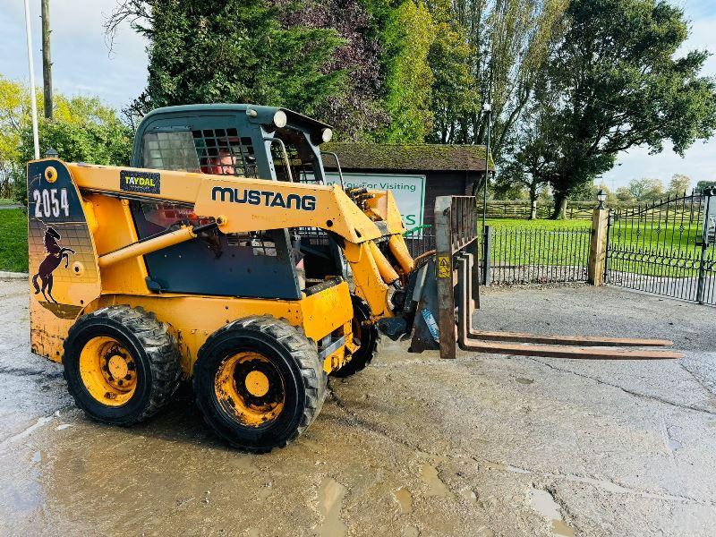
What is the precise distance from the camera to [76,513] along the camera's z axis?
3107 mm

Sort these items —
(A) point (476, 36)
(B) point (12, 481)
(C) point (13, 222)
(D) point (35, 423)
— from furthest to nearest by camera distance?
1. (A) point (476, 36)
2. (C) point (13, 222)
3. (D) point (35, 423)
4. (B) point (12, 481)

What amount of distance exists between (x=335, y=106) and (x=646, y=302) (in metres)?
10.4

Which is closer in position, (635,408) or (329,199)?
(329,199)

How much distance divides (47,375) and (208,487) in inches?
126

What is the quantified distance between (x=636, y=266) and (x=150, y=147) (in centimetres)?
1127

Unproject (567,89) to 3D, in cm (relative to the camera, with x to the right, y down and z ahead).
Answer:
(1310, -1120, 3184)

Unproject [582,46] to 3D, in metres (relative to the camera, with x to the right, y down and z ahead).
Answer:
(13.97, -13.80, 31.78)

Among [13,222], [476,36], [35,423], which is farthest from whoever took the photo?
[476,36]

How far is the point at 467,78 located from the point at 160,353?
2800cm

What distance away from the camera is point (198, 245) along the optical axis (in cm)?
420

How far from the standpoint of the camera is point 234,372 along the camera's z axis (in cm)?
396

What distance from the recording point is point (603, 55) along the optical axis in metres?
31.4

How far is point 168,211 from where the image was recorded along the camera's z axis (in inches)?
168

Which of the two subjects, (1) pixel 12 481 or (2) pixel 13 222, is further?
(2) pixel 13 222

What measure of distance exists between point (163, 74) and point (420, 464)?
9982 millimetres

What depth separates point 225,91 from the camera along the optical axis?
37.0 ft

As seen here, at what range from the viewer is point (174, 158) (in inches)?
172

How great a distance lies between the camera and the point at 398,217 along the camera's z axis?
19.5ft

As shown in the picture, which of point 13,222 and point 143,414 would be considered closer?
point 143,414

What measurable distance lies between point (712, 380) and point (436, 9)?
2750 cm

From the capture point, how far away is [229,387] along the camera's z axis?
3.96m

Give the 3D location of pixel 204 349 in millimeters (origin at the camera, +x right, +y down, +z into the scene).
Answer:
(-1164, 614, 3869)
